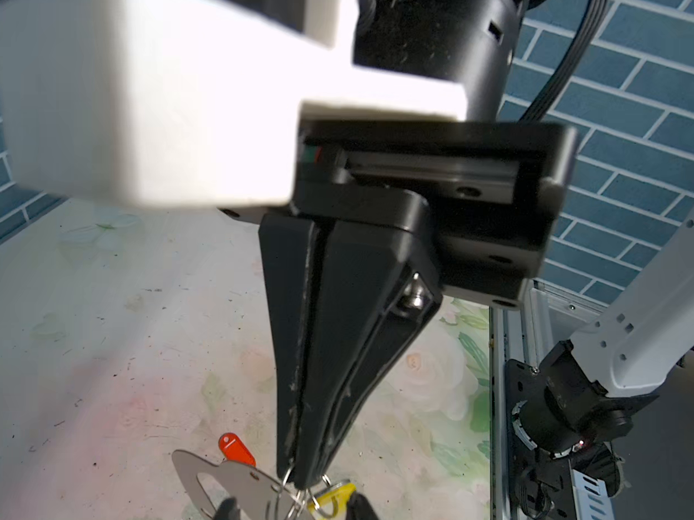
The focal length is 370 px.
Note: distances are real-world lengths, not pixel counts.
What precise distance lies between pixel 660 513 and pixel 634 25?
1.789 ft

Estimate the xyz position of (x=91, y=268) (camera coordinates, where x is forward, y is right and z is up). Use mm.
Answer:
(496, -374, -11)

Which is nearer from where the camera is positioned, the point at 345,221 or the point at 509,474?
the point at 345,221

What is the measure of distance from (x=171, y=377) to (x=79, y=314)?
15.4 centimetres

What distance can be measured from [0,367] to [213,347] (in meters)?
0.241

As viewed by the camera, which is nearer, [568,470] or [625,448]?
[568,470]

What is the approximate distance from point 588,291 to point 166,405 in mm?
729

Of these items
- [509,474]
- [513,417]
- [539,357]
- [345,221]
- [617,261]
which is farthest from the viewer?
[617,261]

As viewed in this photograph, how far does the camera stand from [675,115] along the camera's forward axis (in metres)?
0.571

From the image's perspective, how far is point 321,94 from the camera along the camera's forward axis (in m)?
0.066

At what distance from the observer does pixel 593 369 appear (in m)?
0.412

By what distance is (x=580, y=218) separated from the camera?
2.213 ft

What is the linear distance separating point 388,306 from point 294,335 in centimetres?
2.8

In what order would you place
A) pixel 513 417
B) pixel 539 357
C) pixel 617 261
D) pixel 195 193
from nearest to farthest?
pixel 195 193, pixel 513 417, pixel 539 357, pixel 617 261

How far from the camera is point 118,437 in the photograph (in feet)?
1.153

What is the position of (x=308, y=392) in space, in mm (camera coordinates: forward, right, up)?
(106, -12, -36)

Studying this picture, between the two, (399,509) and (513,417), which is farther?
(513,417)

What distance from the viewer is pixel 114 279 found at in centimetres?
49.3

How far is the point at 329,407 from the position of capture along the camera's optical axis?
0.348 ft

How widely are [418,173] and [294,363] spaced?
2.33 inches

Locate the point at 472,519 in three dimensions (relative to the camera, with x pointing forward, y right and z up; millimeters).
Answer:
(411, 134, -265)

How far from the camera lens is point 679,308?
348 mm

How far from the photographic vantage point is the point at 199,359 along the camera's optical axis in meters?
0.444
